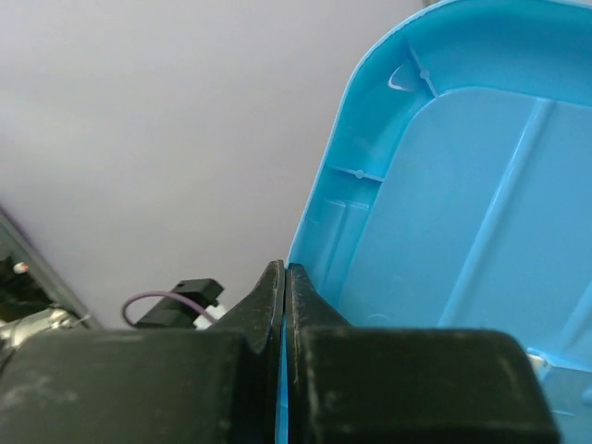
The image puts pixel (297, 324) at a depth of 0.08 metres.
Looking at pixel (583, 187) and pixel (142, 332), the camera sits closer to pixel (142, 332).
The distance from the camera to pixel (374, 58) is 0.12 metres.
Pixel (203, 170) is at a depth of 0.72 metres.
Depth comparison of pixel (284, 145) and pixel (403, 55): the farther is pixel (284, 145).
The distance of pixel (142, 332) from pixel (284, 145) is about 0.65 metres.
